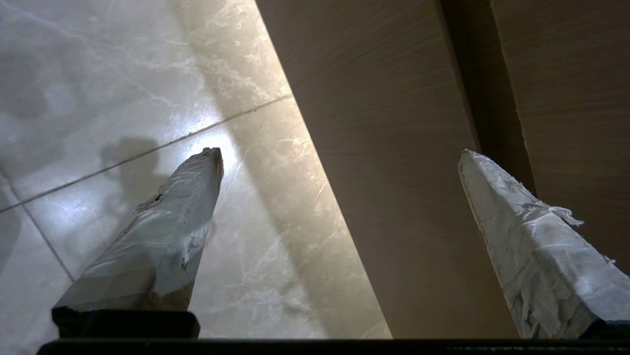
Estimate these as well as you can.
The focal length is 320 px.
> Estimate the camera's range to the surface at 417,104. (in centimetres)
23.6 centimetres
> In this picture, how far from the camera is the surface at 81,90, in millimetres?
489 millimetres
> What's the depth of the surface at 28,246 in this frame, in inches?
18.8 inches
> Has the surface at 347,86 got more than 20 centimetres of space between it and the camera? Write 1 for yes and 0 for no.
1
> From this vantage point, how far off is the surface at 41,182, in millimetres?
478 millimetres
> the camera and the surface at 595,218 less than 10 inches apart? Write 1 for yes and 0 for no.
1
